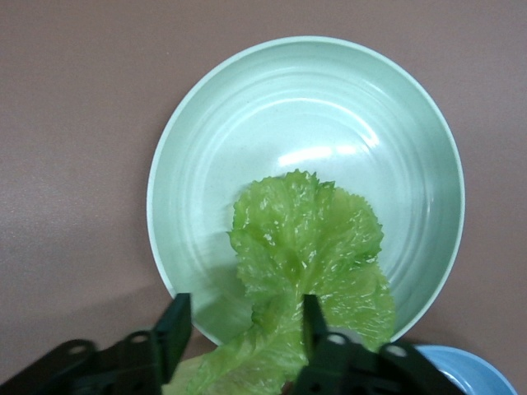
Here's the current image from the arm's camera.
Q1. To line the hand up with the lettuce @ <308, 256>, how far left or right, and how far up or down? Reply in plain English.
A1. The horizontal and vertical correction to target the lettuce @ <308, 256> is 3.4 centimeters to the right and 2.9 centimeters up.

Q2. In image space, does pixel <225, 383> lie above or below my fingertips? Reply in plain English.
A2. Pixel <225, 383> appears below the fingertips in the image.

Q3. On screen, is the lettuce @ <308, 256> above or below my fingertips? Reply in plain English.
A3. In the 2D image, the lettuce @ <308, 256> is above the fingertips.

